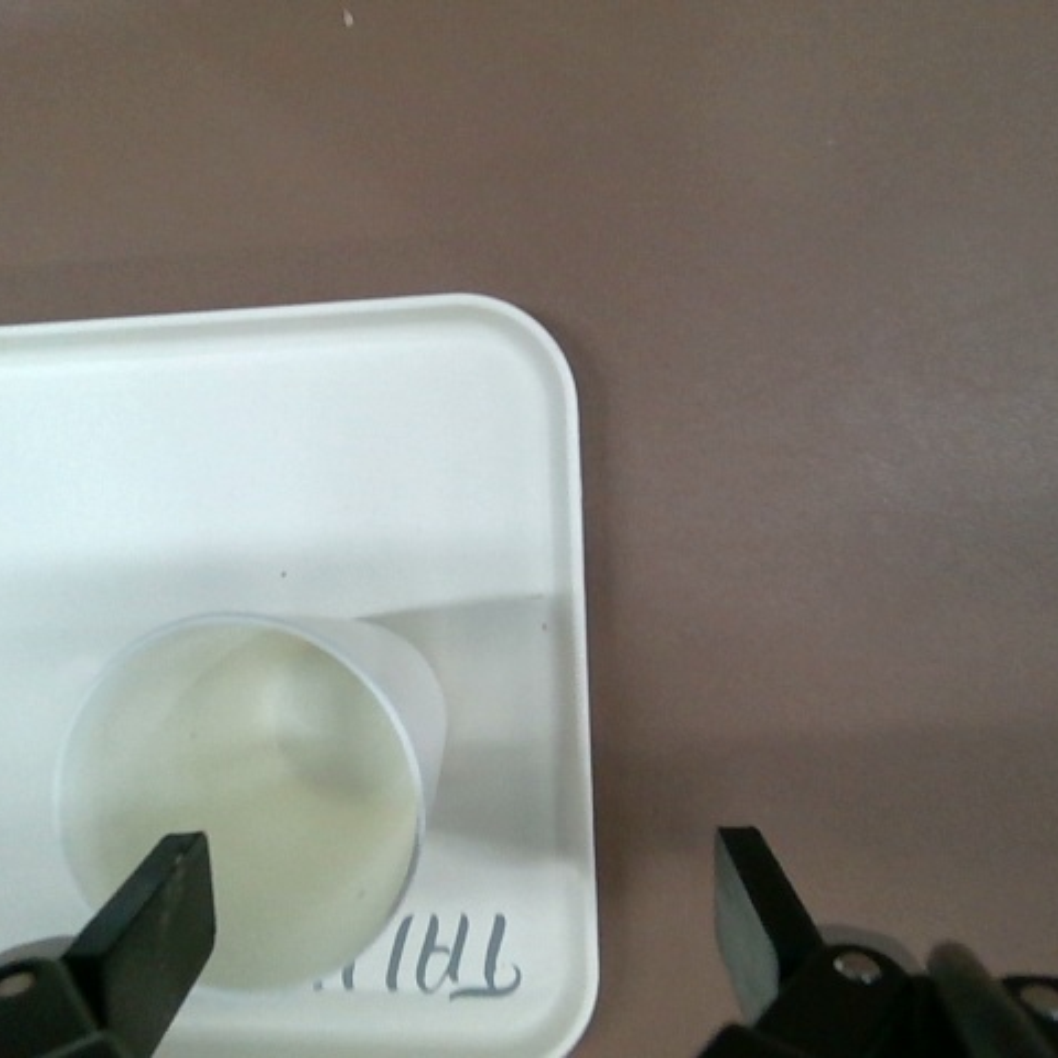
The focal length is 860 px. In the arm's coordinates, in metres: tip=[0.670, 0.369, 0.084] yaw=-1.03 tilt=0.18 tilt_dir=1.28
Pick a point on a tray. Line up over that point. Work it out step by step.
Tray: pixel (247, 441)
Going straight down, the gripper lands at: (513, 743)
Gap right in the picture ≈ -0.078 m
Gap up in the picture ≈ 0.088 m
Picture right, in the arm's axes = (cos(yaw), sin(yaw)) = (cos(-1.03), sin(-1.03)) = (0.515, -0.857)
Picture up, in the arm's axes = (-sin(yaw), cos(yaw)) = (0.857, 0.515)
Move = gap right × picture right + gap up × picture up = -0.078 × (0.515, -0.857) + 0.088 × (0.857, 0.515) = (0.035, 0.112) m
New position = tip + move = (0.670, 0.369) + (0.035, 0.112) = (0.705, 0.481) m
Length of the move = √(0.035² + 0.112²) = 0.117 m
Lined up already (within 0.02 m)? 0.117 ≥ 0.02, so no
